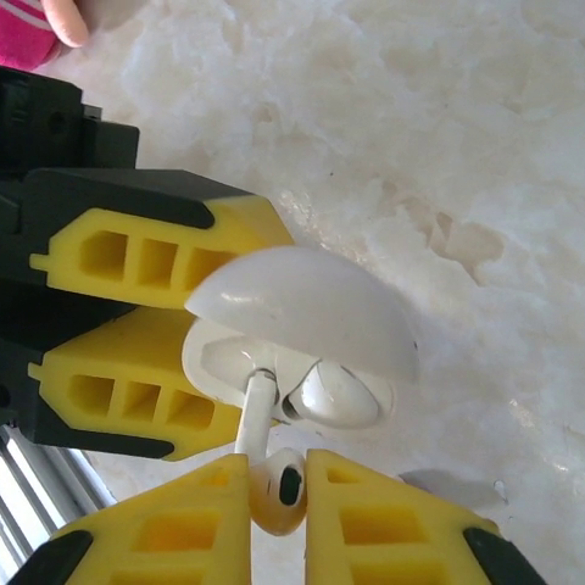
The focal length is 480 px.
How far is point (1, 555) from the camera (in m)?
0.359
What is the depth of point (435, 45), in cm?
27.2
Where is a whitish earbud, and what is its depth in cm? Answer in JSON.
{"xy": [333, 399], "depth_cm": 9.5}
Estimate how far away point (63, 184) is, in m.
0.096
